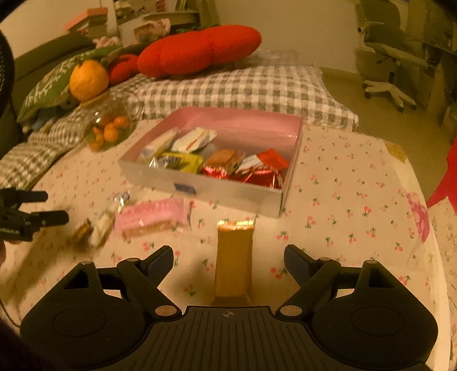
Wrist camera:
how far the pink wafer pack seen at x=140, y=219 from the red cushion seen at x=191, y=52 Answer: 0.411 metres
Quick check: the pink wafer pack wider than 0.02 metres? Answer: yes
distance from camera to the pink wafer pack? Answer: 0.237 metres
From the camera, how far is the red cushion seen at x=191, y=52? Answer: 0.415 metres
